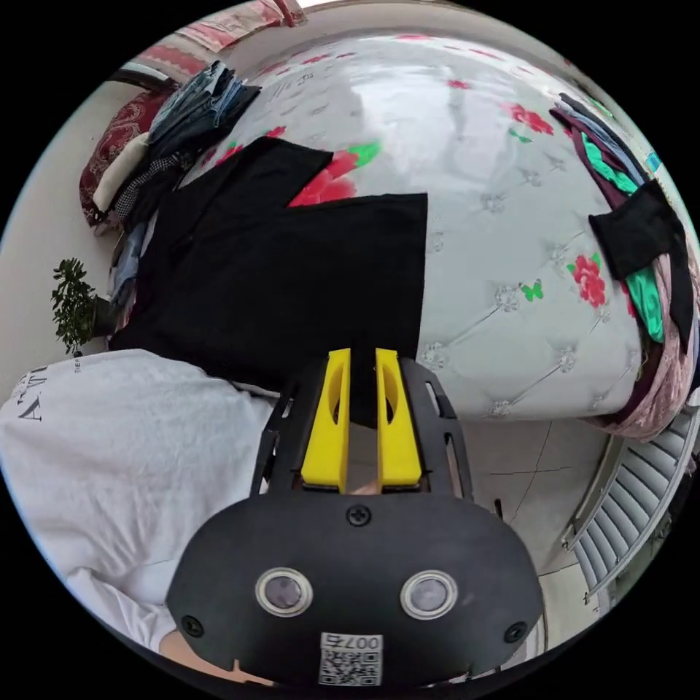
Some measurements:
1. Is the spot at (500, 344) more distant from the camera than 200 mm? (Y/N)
Y
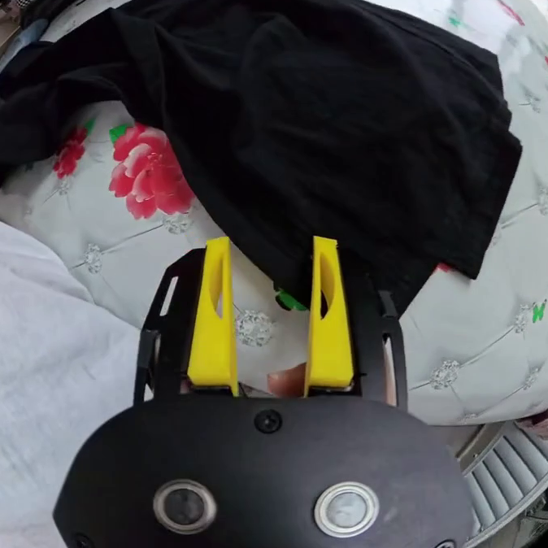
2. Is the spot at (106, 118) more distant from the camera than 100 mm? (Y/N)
Y
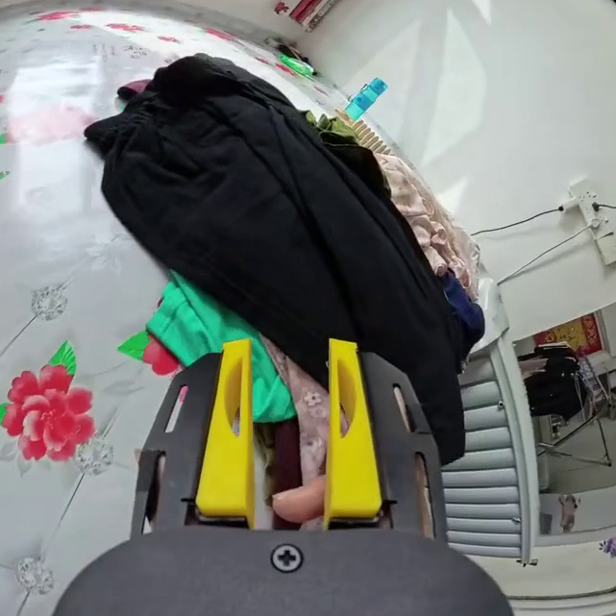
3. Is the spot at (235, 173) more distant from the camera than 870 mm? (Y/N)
N
